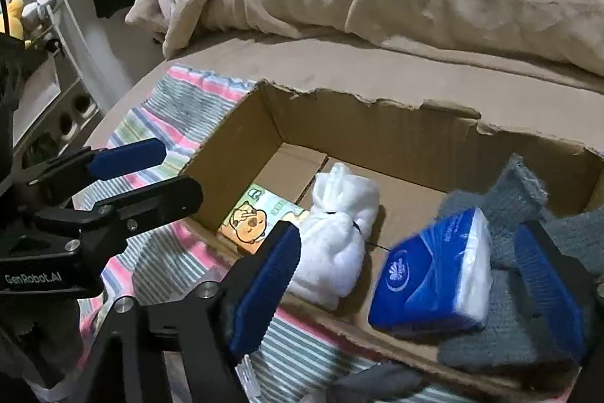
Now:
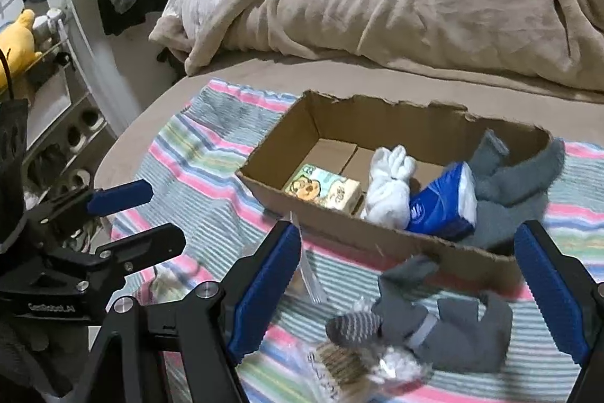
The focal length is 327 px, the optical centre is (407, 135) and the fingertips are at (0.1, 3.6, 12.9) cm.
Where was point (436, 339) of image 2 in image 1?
out of view
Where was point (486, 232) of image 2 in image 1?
[501, 329]
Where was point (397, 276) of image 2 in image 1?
[357, 386]
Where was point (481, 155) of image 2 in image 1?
[502, 194]
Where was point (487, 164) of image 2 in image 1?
[512, 210]
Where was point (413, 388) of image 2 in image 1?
out of view
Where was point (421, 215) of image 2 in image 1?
[404, 282]
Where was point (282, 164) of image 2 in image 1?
[229, 181]
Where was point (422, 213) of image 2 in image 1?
[405, 279]
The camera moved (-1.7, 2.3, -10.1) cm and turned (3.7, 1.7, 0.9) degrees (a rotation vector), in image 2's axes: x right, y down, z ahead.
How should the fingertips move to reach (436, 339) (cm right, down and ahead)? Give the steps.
Same point in image 1: out of view, so can't triangulate
Estimated depth: about 17.2 cm
Right of the camera: about 1.8 cm
Down from the camera: about 12.6 cm
From the fingertips = (right, down, depth) - fingertips = (1.8, 12.6, 17.2) - (0.1, 3.6, 12.9) = (1.7, 9.0, 4.3) cm
Is that point where the fingertips would close? no
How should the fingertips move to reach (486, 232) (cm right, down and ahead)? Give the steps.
Same point in image 1: (501, 329)
Lens distortion: too large to triangulate
Estimated depth: about 21.1 cm
Right of the camera: about 5.3 cm
Down from the camera: about 6.6 cm
From the fingertips = (right, down, depth) - fingertips = (5.3, 6.6, 21.1) - (0.1, 3.6, 12.9) = (5.2, 3.0, 8.2) cm
Is that point where the fingertips would close? no
